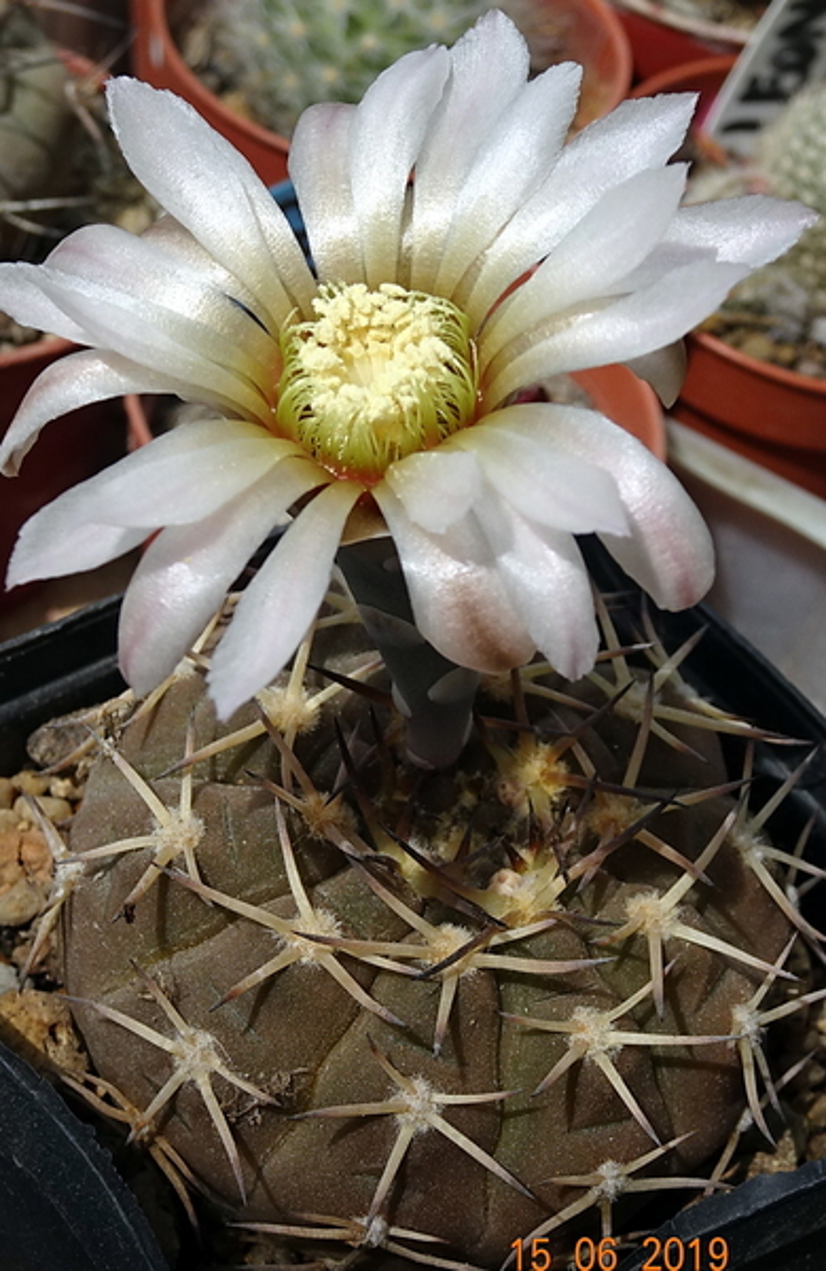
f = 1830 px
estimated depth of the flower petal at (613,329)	15 centimetres
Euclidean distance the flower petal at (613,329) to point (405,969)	7 centimetres
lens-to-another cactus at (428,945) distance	18 centimetres
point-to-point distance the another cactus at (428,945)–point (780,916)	5 centimetres
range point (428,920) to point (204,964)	2 centimetres
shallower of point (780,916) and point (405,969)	point (405,969)
